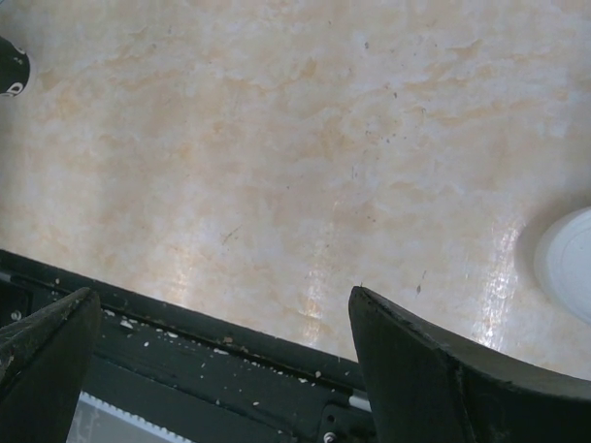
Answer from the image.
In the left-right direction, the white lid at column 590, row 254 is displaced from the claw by 26.5 centimeters to the right.
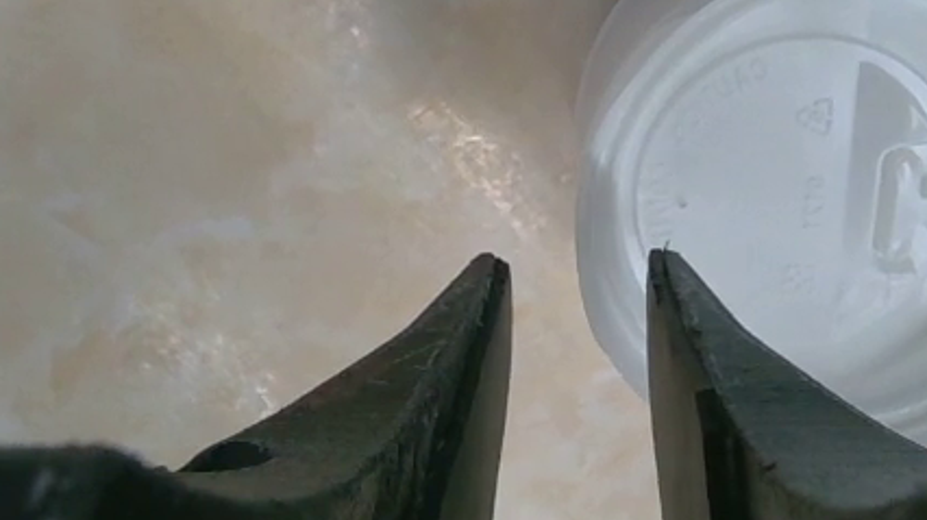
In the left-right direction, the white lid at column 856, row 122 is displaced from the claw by 5.1 centimeters to the right.
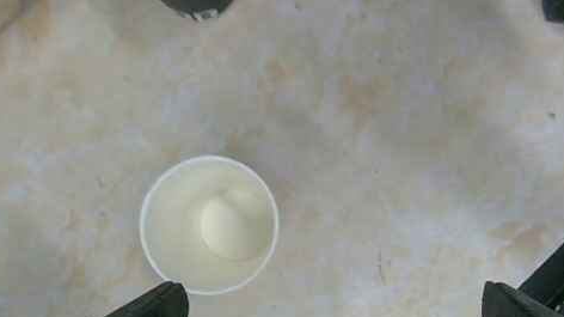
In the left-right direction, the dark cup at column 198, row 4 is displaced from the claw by 9.9 centimeters to the left.
